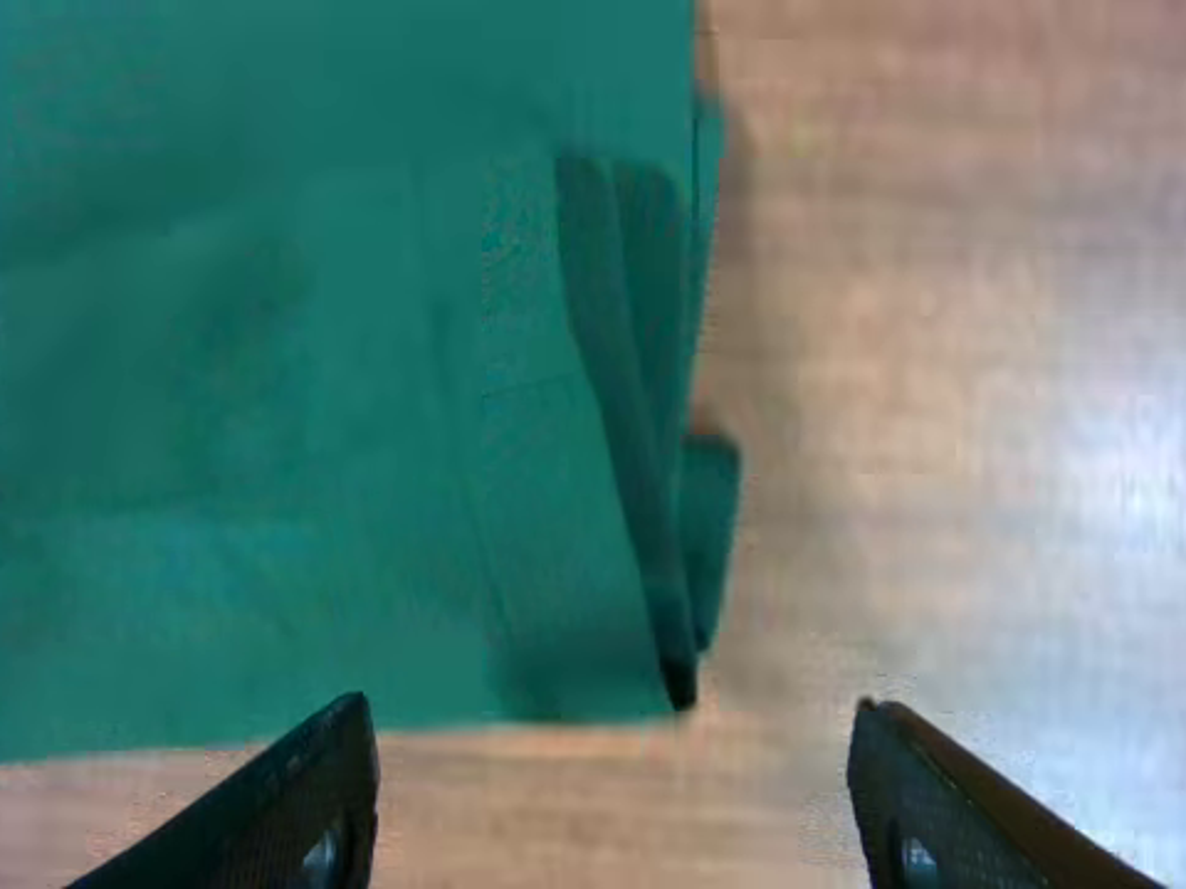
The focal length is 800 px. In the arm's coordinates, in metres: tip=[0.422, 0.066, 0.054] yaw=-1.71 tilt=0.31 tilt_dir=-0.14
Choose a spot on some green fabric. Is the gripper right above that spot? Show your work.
Green fabric: at (280, 245)
Going straight down, the gripper lands at: (633, 588)
Error right in the image ≈ -0.068 m
Error up in the image ≈ 0.064 m
Image right, in the arm's axes = (cos(yaw), sin(yaw)) = (cos(-1.71), sin(-1.71)) = (-0.139, -0.990)
Image up, in the arm's axes = (-sin(yaw), cos(yaw)) = (0.990, -0.139)
Move = error right × image right + error up × image up = -0.068 × (-0.139, -0.990) + 0.064 × (0.990, -0.139) = (0.073, 0.058) m
Target = tip + move = (0.422, 0.066) + (0.073, 0.058) = (0.495, 0.124) m
Distance to move = √(0.073² + 0.058²) = 0.093 m
Lined up (within 0.02 m)? 0.093 ≥ 0.02, so no
